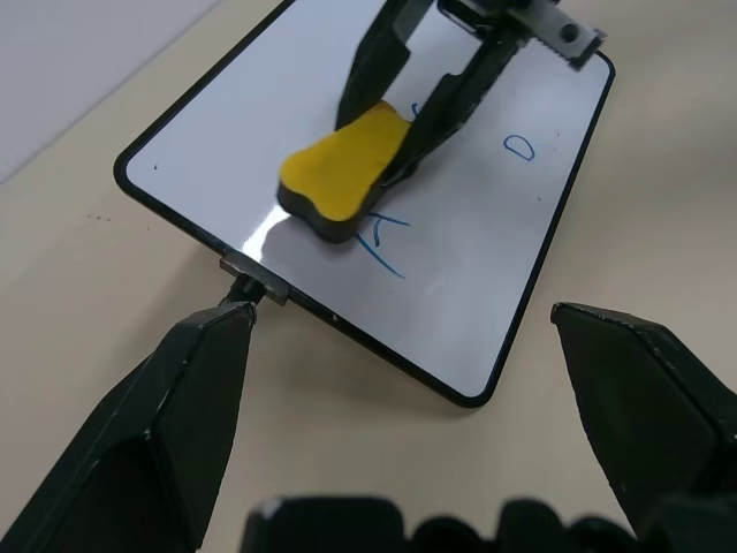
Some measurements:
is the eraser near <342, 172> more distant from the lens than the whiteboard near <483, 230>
Nope.

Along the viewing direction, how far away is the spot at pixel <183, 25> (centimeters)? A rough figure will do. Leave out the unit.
33

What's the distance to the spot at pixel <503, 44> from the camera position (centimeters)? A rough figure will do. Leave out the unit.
18

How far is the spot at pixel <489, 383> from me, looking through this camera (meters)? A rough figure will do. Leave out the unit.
0.19

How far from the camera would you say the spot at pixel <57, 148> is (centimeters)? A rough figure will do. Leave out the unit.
28

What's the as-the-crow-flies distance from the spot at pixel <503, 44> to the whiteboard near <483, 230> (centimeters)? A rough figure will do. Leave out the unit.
8

